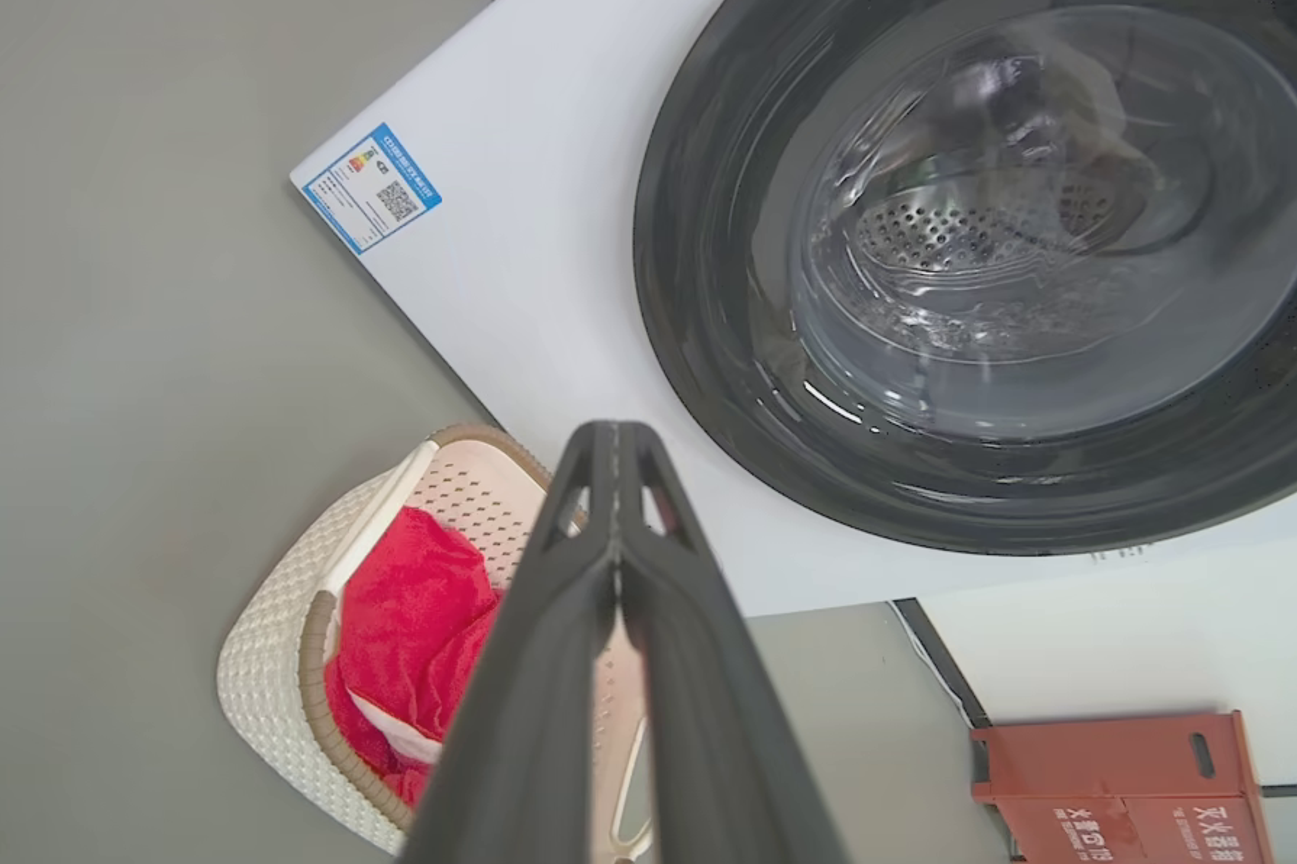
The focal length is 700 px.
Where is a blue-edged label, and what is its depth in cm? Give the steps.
Position in the image: (373, 193)
Edges: (343, 157), (399, 227)
Size in the image = sqrt((399 - 343)^2 + (227 - 157)^2) = 90 px
Real size: about 6.4 cm
Distance = focal length * real size / size in the image = 700 * 6.4 / 90 = 49.8 cm
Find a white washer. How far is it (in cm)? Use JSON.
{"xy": [476, 181], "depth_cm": 49.8}
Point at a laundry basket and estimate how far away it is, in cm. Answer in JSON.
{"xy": [470, 476], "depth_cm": 50.9}
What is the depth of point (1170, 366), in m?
0.459
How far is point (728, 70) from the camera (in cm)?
39.0
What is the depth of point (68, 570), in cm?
37.4
